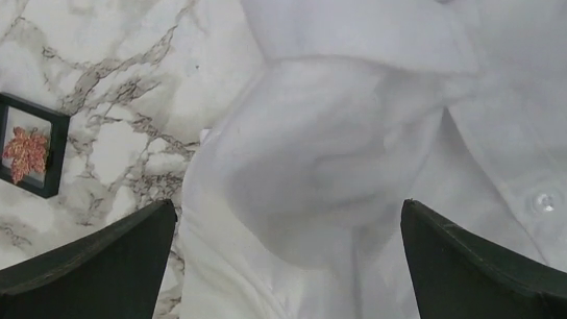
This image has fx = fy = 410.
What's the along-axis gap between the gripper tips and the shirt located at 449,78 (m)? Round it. The shirt located at 449,78: 0.10 m.
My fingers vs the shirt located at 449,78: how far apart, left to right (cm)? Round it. Close to 9 cm to the right.
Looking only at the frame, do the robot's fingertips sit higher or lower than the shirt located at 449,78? The robot's fingertips are lower in the frame.
